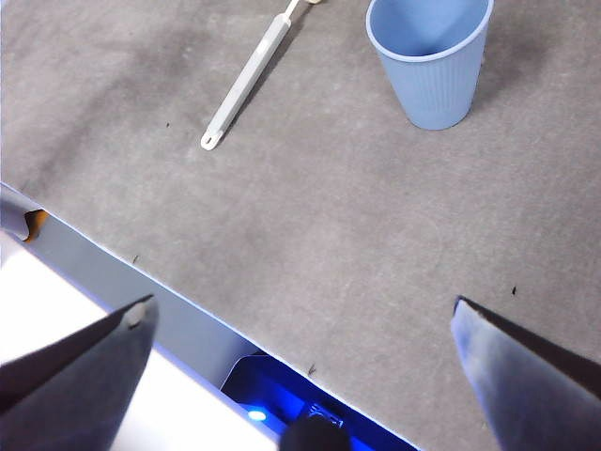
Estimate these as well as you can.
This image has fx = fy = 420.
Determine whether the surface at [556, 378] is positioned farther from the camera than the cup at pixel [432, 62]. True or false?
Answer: False
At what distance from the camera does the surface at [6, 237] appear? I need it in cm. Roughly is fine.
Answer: Approximately 52 cm.
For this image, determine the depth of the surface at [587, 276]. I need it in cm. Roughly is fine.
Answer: Around 29 cm.
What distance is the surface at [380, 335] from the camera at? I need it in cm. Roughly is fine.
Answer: The camera is 33 cm from the surface at [380, 335].
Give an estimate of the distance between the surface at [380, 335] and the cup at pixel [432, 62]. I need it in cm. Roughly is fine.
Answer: They're about 20 cm apart.
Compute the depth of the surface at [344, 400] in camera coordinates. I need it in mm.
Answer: 320 mm or so.
